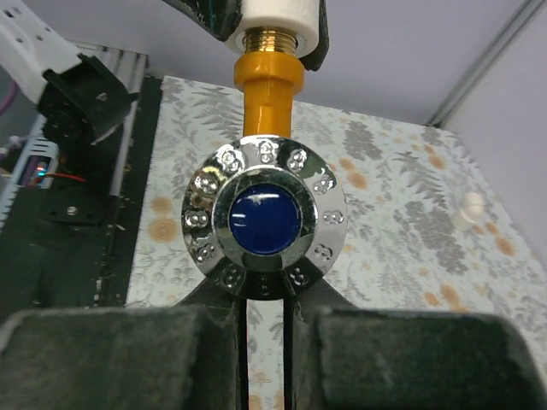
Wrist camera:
i need the depth for point <483, 135>
Measure in mm.
Answer: 762 mm
what is distance of point <439, 123> to the camera
Measure in mm.
Answer: 875 mm
Range to point <320, 73>? Measure in mm.
Answer: 747 mm
Can you measure point <439, 123> to point <177, 65>? Measure in mm.
Answer: 668 mm
Work out which of point <249, 55> and point <177, 65> is closer to the camera.
Answer: point <249, 55>
